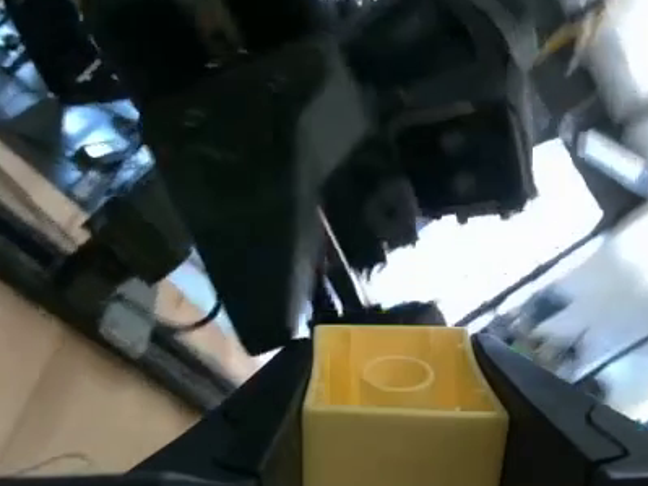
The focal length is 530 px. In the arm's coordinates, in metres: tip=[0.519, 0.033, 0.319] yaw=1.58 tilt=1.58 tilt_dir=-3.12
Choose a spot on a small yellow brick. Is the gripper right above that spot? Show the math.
Small yellow brick: pixel (400, 420)
Spot straight below the gripper: (399, 370)
Error right in the picture: about -0.006 m
Error up in the picture: about -0.026 m
Picture right, in the arm's axes = (cos(yaw), sin(yaw)) = (cos(1.58), sin(1.58)) = (-0.009, 1.000)
Picture up, in the arm's axes = (-sin(yaw), cos(yaw)) = (-1.000, -0.009)
Move = error right * picture right + error up * picture up = -0.006 * (-0.009, 1.000) + (-0.026) * (-1.000, -0.009) = (0.026, -0.006) m
Target = tip + move = (0.519, 0.033) + (0.026, -0.006) = (0.545, 0.027) m
Distance to move = sqrt(0.026^2 + (-0.006)^2) = 0.027 m
Lined up (within 0.02 m)? 0.027 >= 0.02, so no
